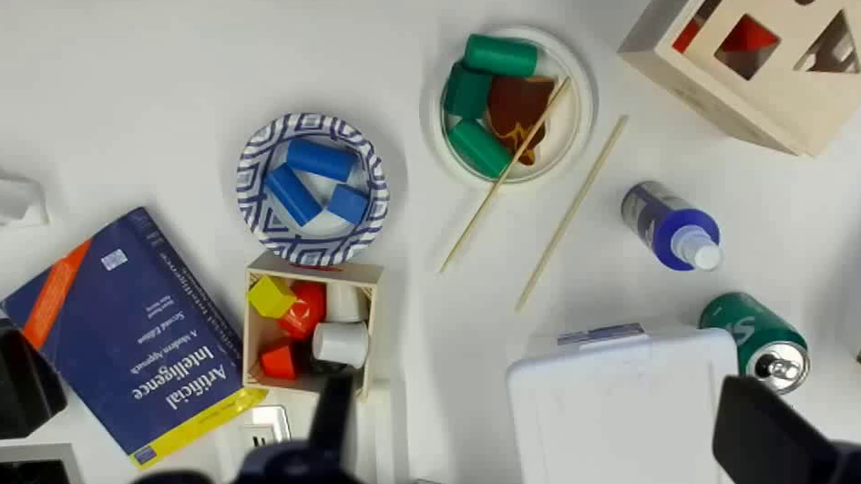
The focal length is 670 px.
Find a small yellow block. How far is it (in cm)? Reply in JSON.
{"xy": [271, 295], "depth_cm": 66.7}
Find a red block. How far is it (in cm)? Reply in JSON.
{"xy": [304, 311], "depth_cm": 69.4}
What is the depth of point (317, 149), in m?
0.647
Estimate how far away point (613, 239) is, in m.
0.683
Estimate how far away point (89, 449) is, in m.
0.839
